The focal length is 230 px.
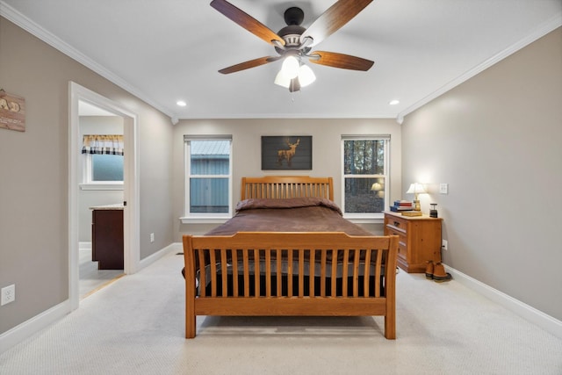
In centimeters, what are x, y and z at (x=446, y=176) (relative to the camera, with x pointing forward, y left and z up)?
(292, -207, 13)

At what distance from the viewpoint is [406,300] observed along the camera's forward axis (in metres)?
2.28

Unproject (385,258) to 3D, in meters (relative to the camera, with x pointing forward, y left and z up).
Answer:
(1.71, -0.77, -0.52)

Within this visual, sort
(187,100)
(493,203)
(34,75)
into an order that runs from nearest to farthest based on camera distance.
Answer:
(34,75) < (493,203) < (187,100)

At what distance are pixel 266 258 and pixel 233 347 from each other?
0.63 metres

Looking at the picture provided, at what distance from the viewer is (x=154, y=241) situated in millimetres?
3494

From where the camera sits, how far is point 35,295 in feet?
5.89

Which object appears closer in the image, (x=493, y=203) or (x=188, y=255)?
(x=188, y=255)

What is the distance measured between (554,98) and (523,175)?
612 millimetres

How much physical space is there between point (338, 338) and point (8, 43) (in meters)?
3.13

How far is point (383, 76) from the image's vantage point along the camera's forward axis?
2.61 metres

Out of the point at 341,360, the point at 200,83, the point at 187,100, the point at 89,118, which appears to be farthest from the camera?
the point at 89,118

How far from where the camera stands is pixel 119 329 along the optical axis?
1.83 m

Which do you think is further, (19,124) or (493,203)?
(493,203)

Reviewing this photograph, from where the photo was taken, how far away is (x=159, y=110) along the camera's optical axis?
142 inches

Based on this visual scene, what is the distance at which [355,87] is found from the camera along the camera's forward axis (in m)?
2.90

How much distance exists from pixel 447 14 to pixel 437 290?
253cm

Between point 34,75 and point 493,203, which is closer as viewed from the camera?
point 34,75

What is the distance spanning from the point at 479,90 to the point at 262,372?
3206 millimetres

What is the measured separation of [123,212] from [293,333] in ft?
8.60

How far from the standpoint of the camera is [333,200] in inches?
156

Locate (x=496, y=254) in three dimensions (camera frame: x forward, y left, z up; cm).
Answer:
(226, -209, -65)

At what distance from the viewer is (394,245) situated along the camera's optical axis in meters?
1.65
